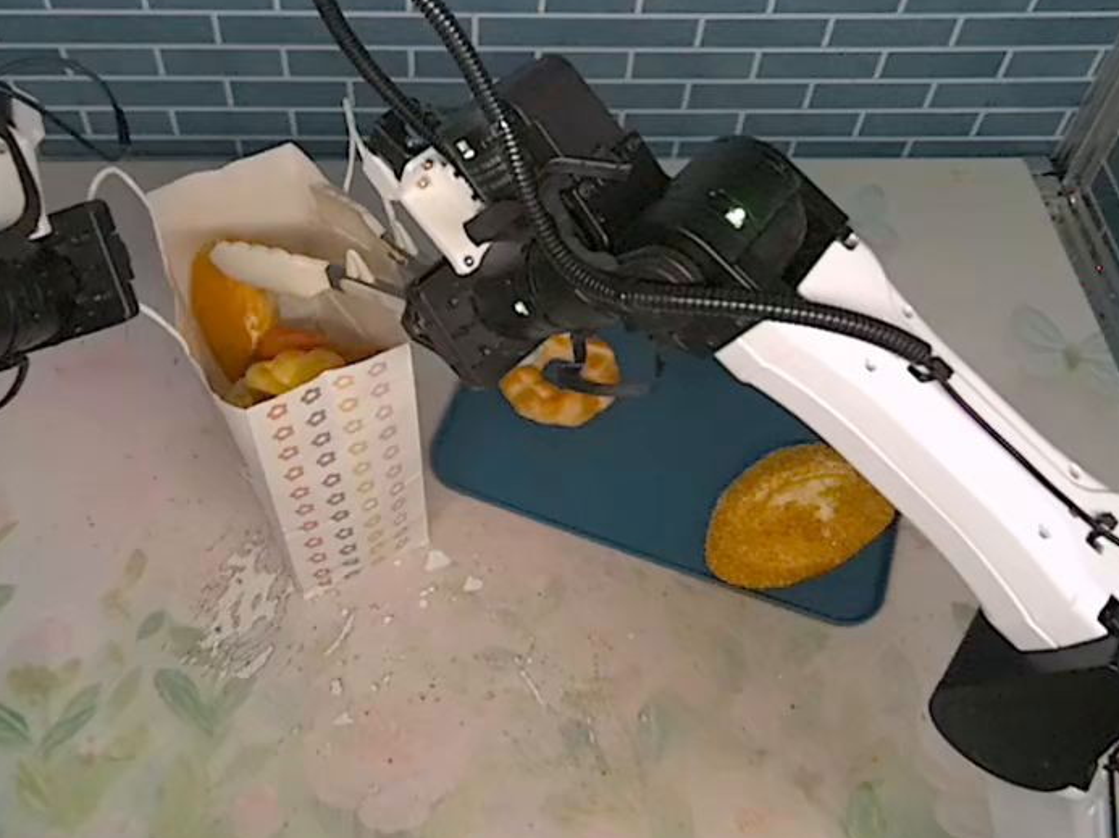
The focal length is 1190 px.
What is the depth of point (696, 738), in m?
0.87
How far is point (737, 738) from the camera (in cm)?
87.0
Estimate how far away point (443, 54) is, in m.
0.49
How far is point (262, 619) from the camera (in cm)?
92.6
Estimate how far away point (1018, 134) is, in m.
1.26
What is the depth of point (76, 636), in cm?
92.0
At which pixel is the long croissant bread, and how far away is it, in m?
(289, 368), 0.813 m
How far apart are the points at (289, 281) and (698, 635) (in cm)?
43.5
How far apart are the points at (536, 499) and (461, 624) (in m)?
0.12
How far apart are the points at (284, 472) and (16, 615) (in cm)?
30.2
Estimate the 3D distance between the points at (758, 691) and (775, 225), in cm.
54.1
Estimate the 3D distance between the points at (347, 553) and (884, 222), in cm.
65.6
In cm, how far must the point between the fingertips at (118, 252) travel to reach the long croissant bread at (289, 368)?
14.9
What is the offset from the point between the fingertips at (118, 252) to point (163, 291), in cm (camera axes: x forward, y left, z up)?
6.8, -1.0, -2.5
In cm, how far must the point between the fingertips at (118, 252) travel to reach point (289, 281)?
10.6
